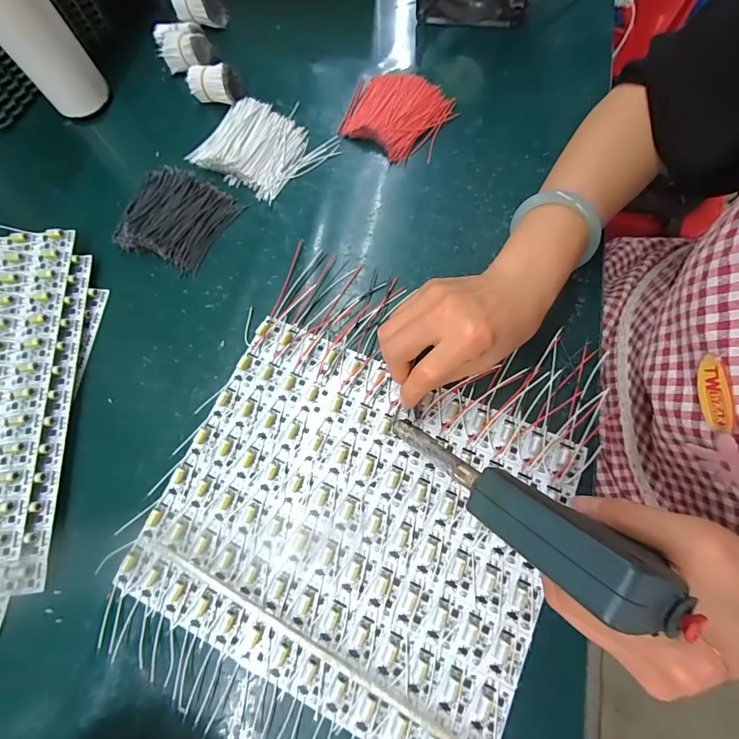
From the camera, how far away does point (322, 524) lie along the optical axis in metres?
0.29

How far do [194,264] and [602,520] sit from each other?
0.38 meters

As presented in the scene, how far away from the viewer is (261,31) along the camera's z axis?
45.0 cm

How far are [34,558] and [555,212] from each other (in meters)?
0.47

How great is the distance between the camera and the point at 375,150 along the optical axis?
39.5cm

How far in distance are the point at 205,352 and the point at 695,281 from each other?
0.36 metres

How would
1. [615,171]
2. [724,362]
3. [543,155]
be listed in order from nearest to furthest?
[724,362], [615,171], [543,155]

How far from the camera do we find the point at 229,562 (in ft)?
0.93

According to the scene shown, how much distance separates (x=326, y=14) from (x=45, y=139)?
358 millimetres

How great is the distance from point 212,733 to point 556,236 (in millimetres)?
419

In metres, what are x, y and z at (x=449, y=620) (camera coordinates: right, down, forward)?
(0.056, 0.176, 0.263)

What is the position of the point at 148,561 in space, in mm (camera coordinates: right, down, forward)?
(-169, 147, 287)

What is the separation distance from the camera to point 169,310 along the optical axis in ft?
1.15

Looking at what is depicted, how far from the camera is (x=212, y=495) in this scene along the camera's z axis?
29.8 cm

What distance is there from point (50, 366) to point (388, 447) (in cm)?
29.6

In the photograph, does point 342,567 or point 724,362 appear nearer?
point 724,362

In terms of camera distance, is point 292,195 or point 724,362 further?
point 292,195

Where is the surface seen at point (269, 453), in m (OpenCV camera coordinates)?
(-0.081, 0.068, 0.304)

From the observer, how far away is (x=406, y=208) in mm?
367

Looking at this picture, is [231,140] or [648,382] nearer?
[648,382]

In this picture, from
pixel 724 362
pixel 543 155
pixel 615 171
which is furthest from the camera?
pixel 543 155

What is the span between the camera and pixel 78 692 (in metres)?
0.26

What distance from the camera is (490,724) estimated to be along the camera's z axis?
0.803 feet
